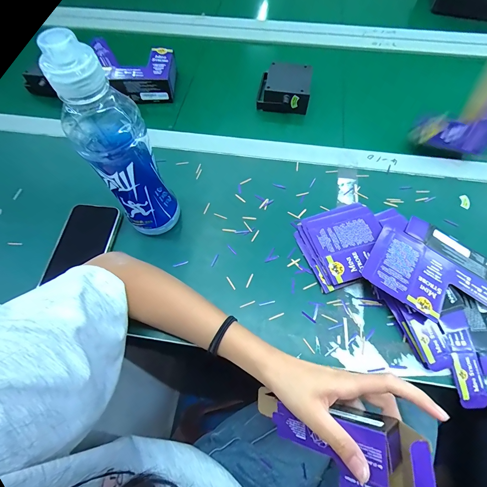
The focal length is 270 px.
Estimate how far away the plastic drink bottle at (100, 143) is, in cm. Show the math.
Edges: (38, 35), (174, 226)
Actual size ≈ 25.0 cm
Size in the image = √((174 - 38)² + (226 - 35)²) = 234 px
Distance = focal length × actual size / size in the image = 270 × 25.0 / 234 = 28.8 cm
